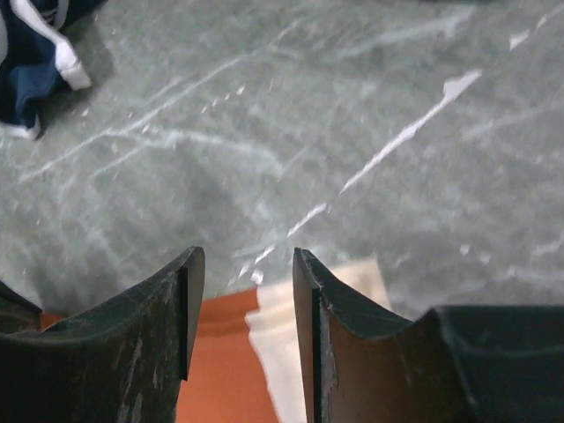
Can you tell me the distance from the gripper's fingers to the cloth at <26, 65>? 11.5 in.
